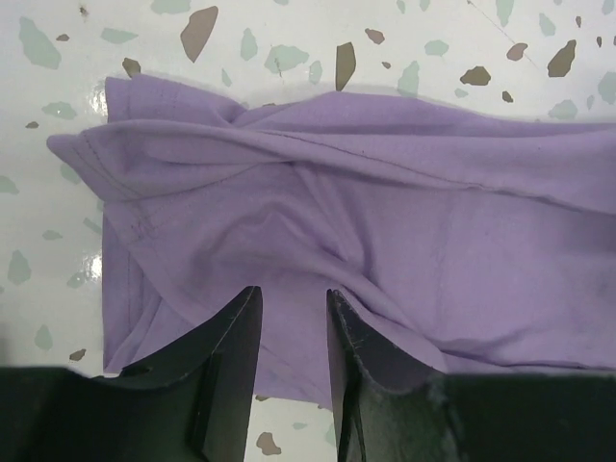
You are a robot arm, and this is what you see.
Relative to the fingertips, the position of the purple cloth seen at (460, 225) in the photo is higher.
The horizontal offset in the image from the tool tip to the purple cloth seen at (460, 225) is 9.8 cm to the right.
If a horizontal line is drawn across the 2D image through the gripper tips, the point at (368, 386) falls below it.
